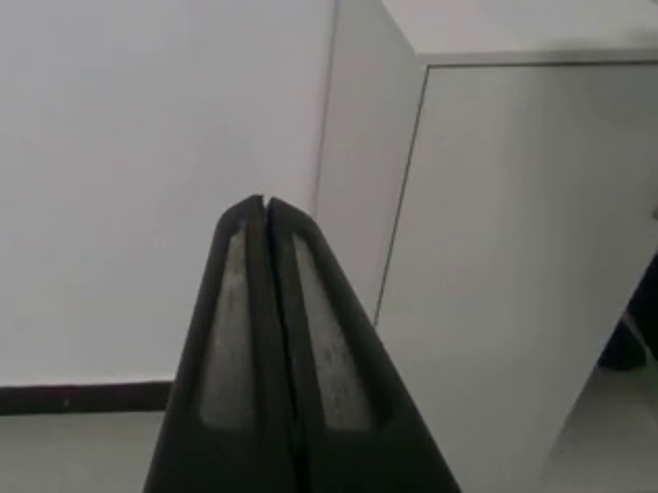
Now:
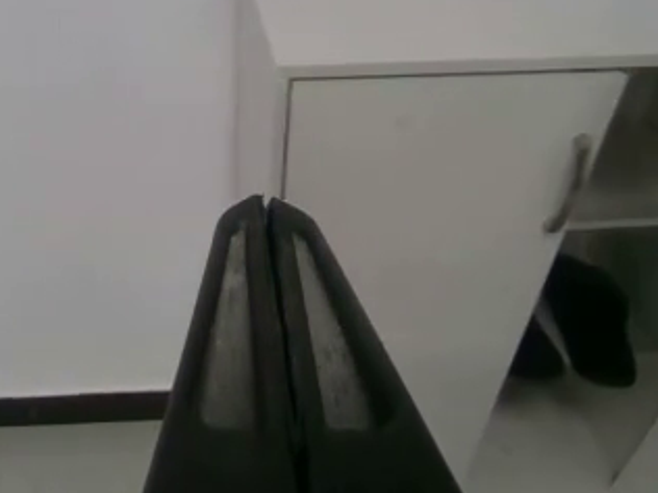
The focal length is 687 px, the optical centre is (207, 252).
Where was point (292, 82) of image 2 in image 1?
[429, 69]
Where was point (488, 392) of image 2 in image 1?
[575, 381]
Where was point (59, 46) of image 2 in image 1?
[157, 37]
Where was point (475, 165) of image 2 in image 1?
[596, 153]
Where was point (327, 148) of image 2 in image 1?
[457, 135]
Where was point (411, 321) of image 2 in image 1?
[512, 307]
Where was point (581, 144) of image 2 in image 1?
out of view
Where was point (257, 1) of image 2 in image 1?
out of view
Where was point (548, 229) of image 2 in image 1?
out of view
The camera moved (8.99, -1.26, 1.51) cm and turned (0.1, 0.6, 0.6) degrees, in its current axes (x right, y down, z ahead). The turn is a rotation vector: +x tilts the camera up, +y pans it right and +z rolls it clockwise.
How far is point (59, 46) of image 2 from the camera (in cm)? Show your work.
Same point in image 1: (157, 37)
Lens distortion: small
Corrected for the turn = (157, 37) rotated by (-0.1, -0.6, -0.6) degrees = (148, 39)
Shift in x = 148 - 59 = 89 px
Pixels from centre = 148 - 207 = -59 px
Depth = (focal length * move right - pixels from centre * move ahead) / shift = (687 * 8.99 - (-59) * 1.51) / 89 = (6176.13 - (-89.09)) / 89 = 6265.22 / 89 = 70.4 cm
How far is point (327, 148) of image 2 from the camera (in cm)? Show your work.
Same point in image 1: (457, 135)
Lens distortion: small
Corrected for the turn = (457, 135) rotated by (-0.1, -0.6, -0.6) degrees = (448, 134)
Shift in x = 448 - 327 = 121 px
Pixels from centre = 448 - 207 = 241 px
Depth = (focal length * move right - pixels from centre * move ahead) / shift = (687 * 8.99 - 241 * 1.51) / 121 = (6176.13 - 363.91) / 121 = 5812.22 / 121 = 48.0 cm
